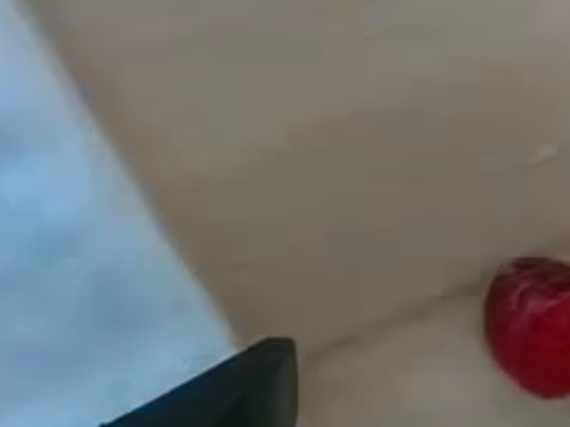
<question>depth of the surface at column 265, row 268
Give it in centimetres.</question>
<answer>It's about 12.1 centimetres away.</answer>
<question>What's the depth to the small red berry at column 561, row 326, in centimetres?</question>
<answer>The camera is 10.7 centimetres from the small red berry at column 561, row 326.</answer>
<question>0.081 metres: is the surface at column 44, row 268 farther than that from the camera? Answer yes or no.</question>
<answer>yes</answer>
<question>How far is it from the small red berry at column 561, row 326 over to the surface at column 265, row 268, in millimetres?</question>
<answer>The distance is about 45 millimetres.</answer>
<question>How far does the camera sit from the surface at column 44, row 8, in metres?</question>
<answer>The depth is 0.113 metres.</answer>
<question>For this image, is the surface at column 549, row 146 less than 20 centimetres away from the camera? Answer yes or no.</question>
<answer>yes</answer>
